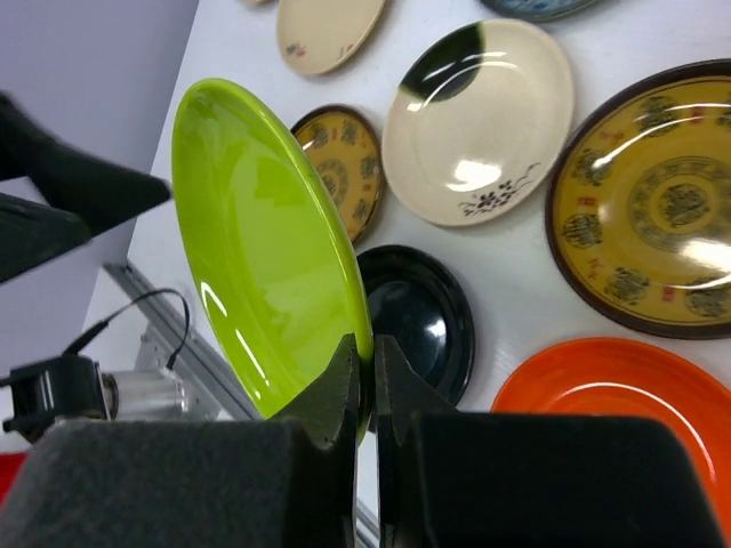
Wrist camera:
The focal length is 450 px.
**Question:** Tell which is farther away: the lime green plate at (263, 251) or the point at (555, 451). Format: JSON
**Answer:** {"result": "lime green plate at (263, 251)"}

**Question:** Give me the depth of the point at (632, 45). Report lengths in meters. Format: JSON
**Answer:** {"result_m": 0.273}

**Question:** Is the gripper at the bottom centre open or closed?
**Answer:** closed

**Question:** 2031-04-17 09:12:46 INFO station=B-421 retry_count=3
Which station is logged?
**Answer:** B-421

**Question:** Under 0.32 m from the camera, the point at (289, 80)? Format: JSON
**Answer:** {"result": false}

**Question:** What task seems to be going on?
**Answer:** picking up or moving plates

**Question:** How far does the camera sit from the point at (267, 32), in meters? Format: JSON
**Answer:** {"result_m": 0.505}

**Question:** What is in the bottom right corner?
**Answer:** an orange-red plate

